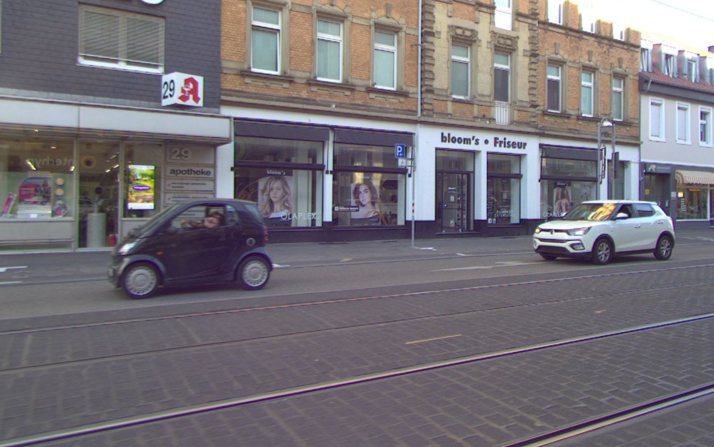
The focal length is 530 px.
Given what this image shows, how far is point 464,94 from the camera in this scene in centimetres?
2084

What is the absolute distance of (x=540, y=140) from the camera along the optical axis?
74.7 ft

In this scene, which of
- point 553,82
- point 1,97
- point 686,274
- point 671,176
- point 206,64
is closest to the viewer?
point 686,274

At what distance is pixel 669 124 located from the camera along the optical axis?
2786 cm

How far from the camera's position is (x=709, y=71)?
103 feet

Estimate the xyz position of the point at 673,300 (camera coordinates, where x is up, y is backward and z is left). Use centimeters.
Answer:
(-101, -735, -437)

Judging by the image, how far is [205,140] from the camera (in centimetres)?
1581

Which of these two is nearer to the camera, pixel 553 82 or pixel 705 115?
pixel 553 82

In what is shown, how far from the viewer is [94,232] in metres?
14.9

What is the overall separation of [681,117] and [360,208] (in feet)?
68.0

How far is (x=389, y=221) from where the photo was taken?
1946 cm

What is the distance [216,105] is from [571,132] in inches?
629

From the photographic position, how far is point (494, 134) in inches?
838

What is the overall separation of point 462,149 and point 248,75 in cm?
961

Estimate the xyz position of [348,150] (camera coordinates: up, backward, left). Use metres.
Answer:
(2.79, -20.91, 0.33)

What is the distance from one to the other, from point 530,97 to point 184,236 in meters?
17.9

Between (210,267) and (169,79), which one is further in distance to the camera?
(169,79)

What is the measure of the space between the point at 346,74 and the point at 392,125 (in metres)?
2.45

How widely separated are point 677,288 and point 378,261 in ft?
20.7

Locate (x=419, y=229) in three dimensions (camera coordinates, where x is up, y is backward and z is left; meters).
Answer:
(-0.18, -19.66, -2.33)

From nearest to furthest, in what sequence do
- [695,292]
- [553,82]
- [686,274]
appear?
[695,292] → [686,274] → [553,82]

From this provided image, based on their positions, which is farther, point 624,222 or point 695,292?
point 624,222

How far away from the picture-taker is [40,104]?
40.4 ft
